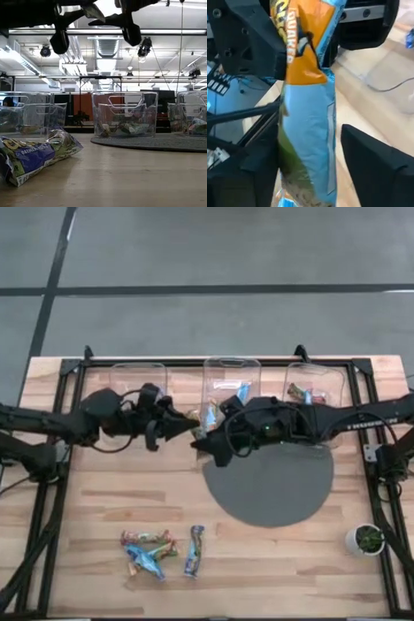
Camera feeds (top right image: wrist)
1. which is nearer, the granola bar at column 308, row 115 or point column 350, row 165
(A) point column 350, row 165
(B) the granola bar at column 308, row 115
B
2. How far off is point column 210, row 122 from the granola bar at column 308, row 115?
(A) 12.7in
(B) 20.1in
B
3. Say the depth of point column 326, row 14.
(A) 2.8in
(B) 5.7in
A
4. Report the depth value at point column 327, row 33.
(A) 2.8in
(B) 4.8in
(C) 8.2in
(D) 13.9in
A
